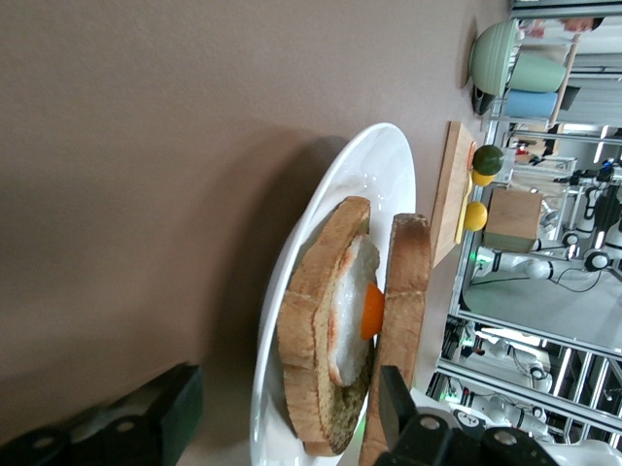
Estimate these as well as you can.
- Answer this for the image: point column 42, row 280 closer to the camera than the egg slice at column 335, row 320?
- yep
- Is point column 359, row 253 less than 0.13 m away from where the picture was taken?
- nope
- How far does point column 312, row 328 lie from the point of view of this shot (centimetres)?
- 16.0 cm
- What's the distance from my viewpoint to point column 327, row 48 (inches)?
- 7.8 in
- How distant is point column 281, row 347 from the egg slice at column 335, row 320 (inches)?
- 1.3 in
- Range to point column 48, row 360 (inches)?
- 3.9 in
